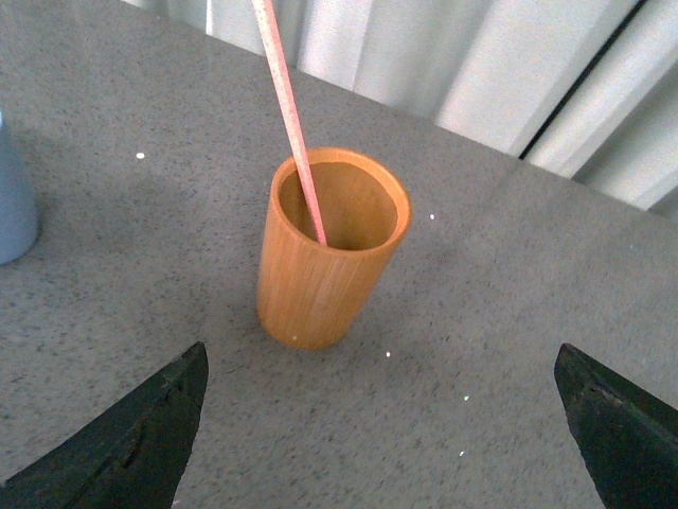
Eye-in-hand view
**From the tips of the fingers, how far is it to the blue cup located at (17, 204)?**
approximately 28.7 cm

